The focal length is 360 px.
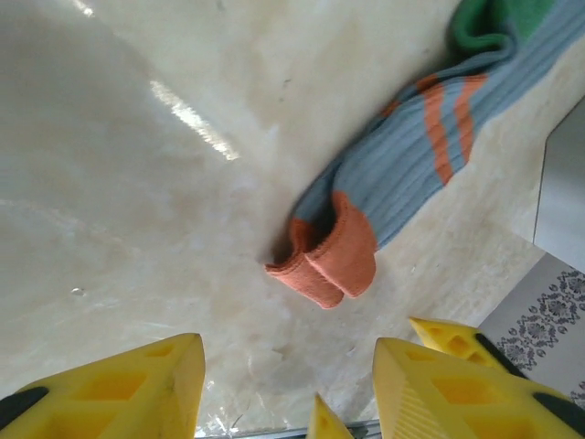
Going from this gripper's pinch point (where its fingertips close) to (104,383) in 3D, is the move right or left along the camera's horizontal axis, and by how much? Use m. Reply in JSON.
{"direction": "left", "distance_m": 0.037}

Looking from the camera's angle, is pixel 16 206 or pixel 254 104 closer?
pixel 16 206

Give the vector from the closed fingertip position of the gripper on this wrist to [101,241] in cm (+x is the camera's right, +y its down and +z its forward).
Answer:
(-6.4, -2.8, 2.9)

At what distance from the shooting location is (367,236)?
0.20m

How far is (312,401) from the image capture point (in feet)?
1.14

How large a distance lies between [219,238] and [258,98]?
2.39 inches

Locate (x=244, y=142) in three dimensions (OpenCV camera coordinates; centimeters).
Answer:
(-1.6, -3.0, 13.5)

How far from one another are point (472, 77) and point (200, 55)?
5.10 inches

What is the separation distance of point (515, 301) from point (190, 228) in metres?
0.79

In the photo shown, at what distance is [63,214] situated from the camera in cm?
11.0

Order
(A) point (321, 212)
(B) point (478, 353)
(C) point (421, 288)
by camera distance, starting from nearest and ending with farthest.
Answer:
(A) point (321, 212), (B) point (478, 353), (C) point (421, 288)

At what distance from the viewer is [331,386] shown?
1.177 feet

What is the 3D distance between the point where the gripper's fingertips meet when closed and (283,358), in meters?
0.18

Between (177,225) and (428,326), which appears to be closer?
(177,225)

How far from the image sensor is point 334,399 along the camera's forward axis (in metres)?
0.39

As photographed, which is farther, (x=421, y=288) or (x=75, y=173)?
(x=421, y=288)

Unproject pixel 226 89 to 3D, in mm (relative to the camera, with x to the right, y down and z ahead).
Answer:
(-20, -44, 119)

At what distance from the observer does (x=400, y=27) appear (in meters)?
0.15

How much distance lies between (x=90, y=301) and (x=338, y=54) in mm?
133

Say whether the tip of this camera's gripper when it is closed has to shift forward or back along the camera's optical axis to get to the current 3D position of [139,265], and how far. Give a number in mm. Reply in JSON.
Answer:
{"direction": "forward", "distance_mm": 44}

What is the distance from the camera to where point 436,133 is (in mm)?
191

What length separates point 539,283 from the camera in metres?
0.72

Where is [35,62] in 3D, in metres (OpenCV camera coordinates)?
(-0.061, -0.039, 0.086)

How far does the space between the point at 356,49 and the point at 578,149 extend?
0.30 meters

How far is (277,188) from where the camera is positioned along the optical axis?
15.9cm

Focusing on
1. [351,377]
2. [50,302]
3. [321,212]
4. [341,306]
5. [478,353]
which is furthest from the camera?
[351,377]
